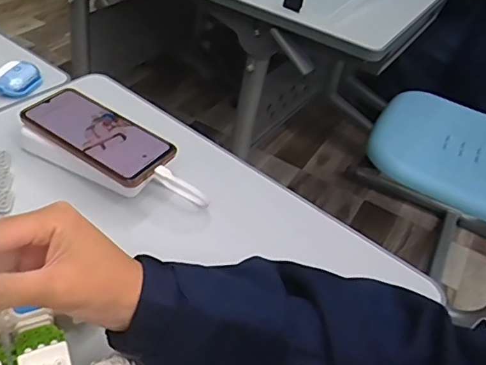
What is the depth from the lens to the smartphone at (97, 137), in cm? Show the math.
Edge pixels: (33, 104), (154, 171)
Physical span across the line of sight: about 14.4 cm
Span in pixels = sqrt((154 - 33)^2 + (171 - 104)^2) = 138 px
Focal length: about 510 px
Depth = focal length * physical span / span in pixels = 510 * 14.4 / 138 = 53.2 cm
